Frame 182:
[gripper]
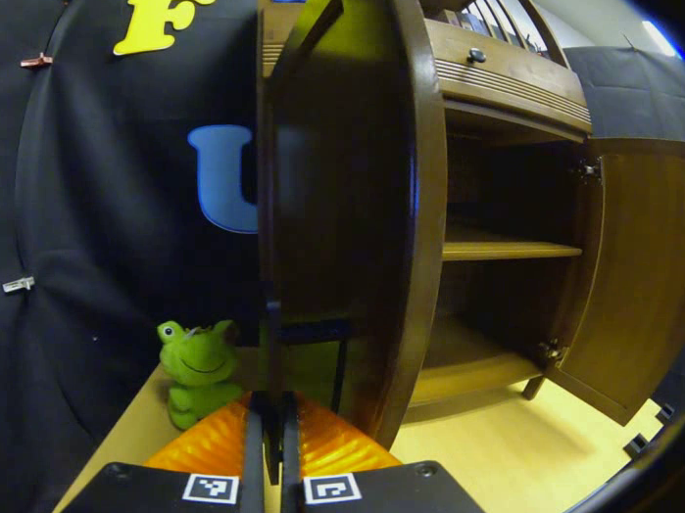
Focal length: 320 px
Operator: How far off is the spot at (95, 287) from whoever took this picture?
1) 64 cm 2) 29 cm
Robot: 1)
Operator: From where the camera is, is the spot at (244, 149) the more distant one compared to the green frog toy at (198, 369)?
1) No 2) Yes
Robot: 2)
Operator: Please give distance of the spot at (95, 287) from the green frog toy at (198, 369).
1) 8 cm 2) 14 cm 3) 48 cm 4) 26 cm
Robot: 3)
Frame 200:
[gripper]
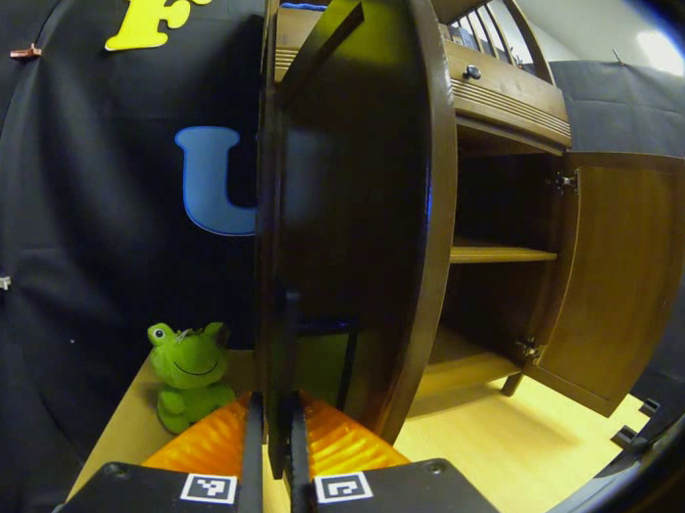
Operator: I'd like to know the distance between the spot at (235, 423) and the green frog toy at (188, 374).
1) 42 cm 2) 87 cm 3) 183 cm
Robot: 1)
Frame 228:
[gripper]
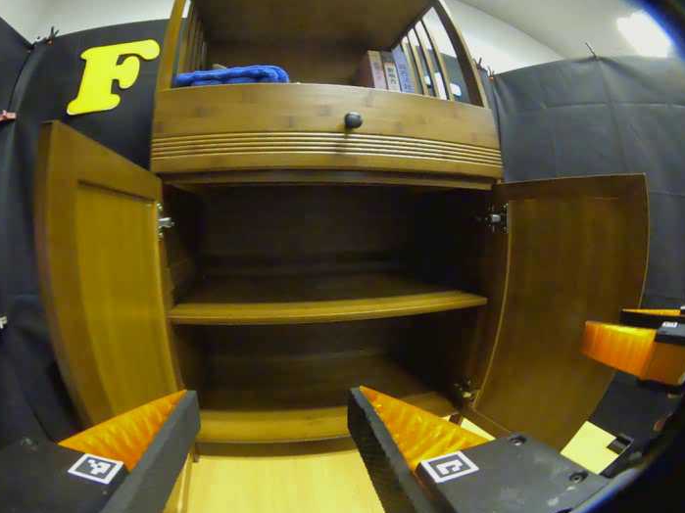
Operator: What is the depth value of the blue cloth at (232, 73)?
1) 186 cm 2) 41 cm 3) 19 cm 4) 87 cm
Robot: 2)
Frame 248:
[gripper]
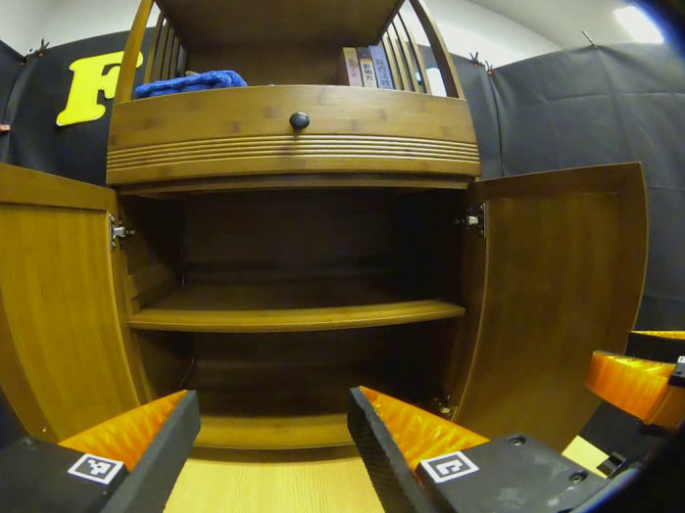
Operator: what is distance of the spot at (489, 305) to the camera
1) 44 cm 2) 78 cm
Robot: 1)
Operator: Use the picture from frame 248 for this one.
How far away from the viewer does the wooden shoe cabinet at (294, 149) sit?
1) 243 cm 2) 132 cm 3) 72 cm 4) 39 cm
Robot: 4)
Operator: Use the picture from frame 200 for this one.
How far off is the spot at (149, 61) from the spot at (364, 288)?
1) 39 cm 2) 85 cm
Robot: 2)
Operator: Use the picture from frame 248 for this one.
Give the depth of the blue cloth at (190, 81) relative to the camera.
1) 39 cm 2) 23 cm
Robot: 1)
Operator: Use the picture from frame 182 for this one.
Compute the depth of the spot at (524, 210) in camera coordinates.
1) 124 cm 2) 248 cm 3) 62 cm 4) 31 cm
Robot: 3)
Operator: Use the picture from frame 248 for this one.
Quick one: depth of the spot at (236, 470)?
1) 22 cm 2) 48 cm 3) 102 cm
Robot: 2)
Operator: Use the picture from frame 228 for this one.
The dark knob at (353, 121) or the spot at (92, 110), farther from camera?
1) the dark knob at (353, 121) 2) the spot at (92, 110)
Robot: 2)
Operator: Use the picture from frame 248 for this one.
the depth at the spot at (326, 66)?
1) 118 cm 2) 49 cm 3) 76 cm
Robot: 3)
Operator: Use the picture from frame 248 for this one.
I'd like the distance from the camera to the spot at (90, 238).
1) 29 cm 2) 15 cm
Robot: 1)
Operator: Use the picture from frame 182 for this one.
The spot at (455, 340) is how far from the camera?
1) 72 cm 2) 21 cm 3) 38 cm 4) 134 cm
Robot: 1)
